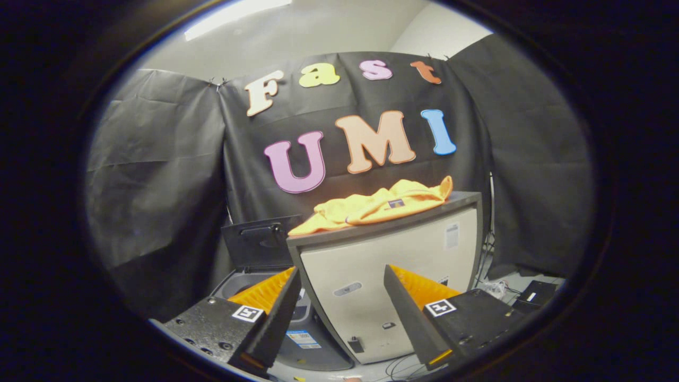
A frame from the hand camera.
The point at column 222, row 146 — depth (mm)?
685 millimetres
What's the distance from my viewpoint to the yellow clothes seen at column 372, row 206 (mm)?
295 millimetres
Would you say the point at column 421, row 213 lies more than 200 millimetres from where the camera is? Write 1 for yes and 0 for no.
1
